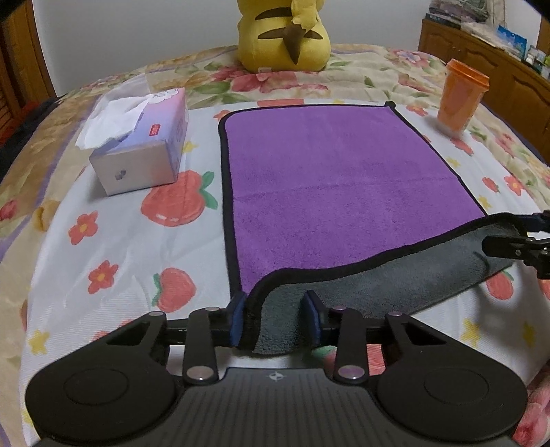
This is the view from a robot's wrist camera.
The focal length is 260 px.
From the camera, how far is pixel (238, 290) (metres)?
0.182 m
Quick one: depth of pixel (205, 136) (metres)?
0.314 m
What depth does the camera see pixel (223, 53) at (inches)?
24.8 in
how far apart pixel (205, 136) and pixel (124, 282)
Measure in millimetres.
219 mm
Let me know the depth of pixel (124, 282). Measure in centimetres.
18.2 cm
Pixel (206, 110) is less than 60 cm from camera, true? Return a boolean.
true
